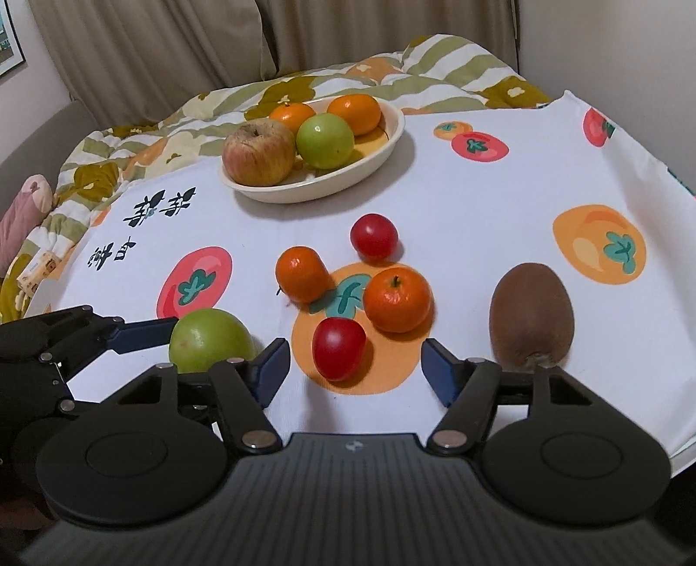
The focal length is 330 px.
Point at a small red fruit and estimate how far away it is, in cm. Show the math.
Location: (373, 234)
Opposite edges: (357, 220), (391, 254)
Size in the image = sqrt((391 - 357)**2 + (254 - 220)**2) = 48 px
Actual size ~ 3.2 cm
Distance from the camera = focal length * actual size / size in the image = 330 * 3.2 / 48 = 22.0 cm
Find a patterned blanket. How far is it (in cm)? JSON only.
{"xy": [440, 73], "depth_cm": 88.3}
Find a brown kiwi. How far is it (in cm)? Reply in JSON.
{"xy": [530, 321], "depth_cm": 14.0}
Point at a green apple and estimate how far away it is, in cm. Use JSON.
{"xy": [325, 138], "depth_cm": 27.3}
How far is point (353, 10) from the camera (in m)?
1.001
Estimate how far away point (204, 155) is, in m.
0.815
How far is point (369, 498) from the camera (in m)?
0.042
